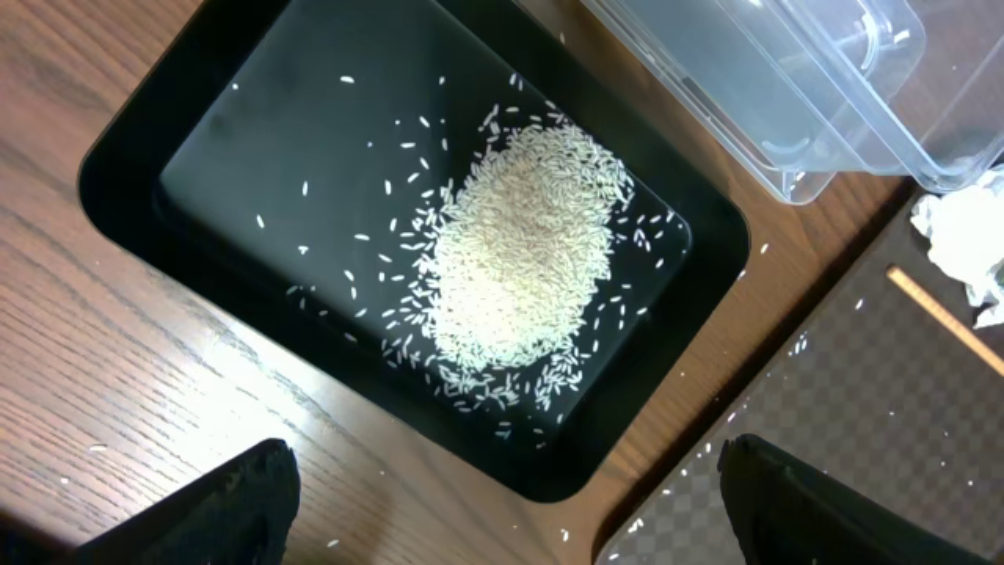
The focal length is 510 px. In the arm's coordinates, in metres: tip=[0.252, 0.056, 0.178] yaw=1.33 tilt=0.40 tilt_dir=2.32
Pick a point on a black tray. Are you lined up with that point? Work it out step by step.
Black tray: pixel (242, 123)
Where the gripper would land: (424, 304)
Offset right in the image ~ -0.087 m
Offset up in the image ~ 0.091 m
Image right, in the arm's axes = (cos(yaw), sin(yaw)) = (cos(1.33), sin(1.33)) = (0.238, 0.971)
Image up, in the arm's axes = (-sin(yaw), cos(yaw)) = (-0.971, 0.238)
Move = offset right * image right + offset up * image up = -0.087 * (0.238, 0.971) + 0.091 * (-0.971, 0.238) = (-0.109, -0.063) m
Goal = tip + move = (0.252, 0.056) + (-0.109, -0.063) = (0.143, -0.007) m
Length of the move = sqrt((-0.109)**2 + (-0.063)**2) = 0.126 m
Lined up (within 0.02 m)? 0.126 >= 0.02, so no
